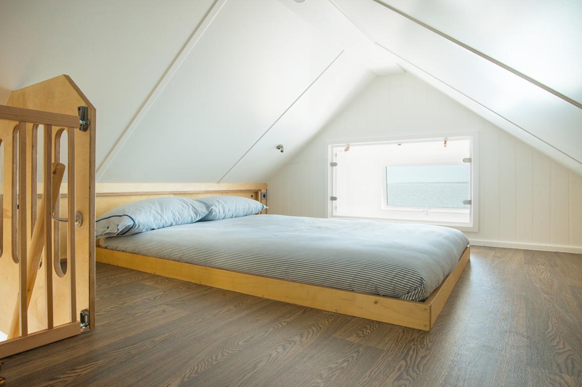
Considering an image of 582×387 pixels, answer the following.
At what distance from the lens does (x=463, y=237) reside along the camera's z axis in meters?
2.71

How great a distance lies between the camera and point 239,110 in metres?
3.22

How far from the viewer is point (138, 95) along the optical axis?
2398 millimetres

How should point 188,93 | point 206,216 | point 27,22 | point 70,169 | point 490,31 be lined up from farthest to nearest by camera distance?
point 206,216, point 188,93, point 27,22, point 70,169, point 490,31

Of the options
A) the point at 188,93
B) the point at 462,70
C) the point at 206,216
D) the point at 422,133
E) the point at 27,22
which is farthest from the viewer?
the point at 422,133

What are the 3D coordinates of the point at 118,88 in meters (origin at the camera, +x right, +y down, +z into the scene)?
(-1.13, -0.69, 2.27)

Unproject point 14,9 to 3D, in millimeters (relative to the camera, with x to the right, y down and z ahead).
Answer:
(-1267, -841, 1594)

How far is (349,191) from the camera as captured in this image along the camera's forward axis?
486cm

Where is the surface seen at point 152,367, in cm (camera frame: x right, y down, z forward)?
(-46, 57, 115)

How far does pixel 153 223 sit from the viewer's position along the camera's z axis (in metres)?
2.66

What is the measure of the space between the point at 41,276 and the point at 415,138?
142 inches

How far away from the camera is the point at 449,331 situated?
4.74 feet

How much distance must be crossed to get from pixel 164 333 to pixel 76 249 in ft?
1.87

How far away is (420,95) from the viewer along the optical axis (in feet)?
12.8

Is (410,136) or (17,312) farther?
(410,136)

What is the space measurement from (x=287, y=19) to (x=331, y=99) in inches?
58.4

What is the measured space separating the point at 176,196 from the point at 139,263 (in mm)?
1331

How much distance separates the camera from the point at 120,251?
100 inches

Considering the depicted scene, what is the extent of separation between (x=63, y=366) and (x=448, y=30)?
1895 mm

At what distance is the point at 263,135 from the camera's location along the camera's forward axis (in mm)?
3818

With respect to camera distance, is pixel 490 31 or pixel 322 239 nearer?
pixel 490 31

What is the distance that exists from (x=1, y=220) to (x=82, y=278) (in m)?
0.74

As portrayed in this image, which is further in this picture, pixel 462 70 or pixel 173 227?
pixel 173 227
